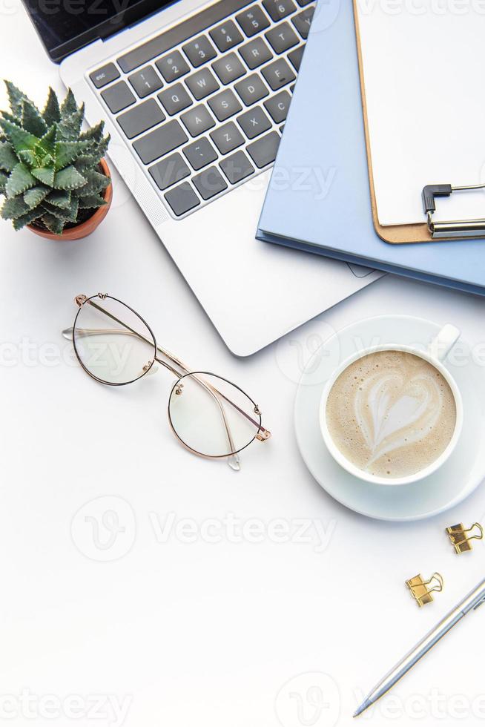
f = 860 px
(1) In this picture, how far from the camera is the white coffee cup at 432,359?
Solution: approximately 50.1 centimetres
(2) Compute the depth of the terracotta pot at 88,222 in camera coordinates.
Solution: approximately 51.5 centimetres
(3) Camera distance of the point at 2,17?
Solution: approximately 56.3 centimetres
